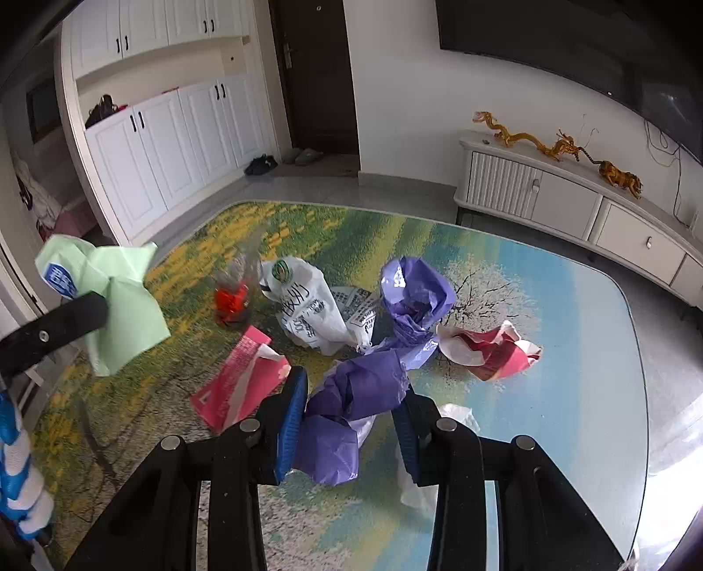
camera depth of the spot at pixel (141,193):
128.0 centimeters
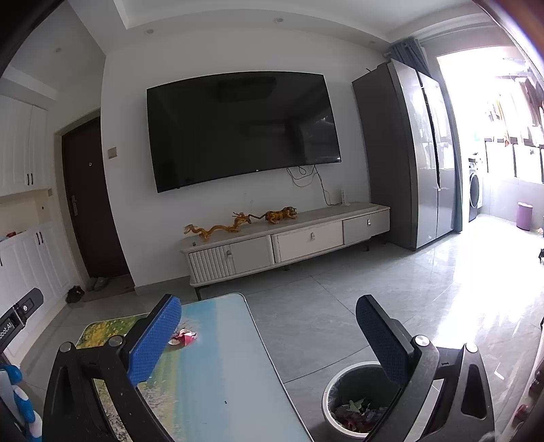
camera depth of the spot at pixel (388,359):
6.7 centimeters
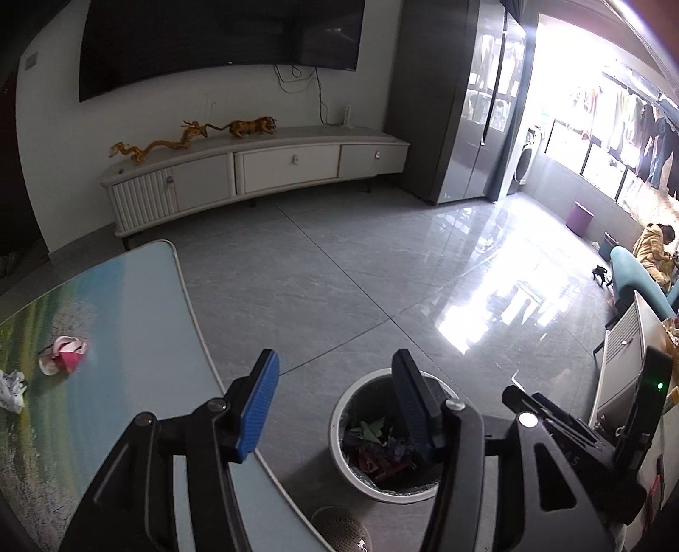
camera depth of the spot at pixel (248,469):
15.4 centimeters
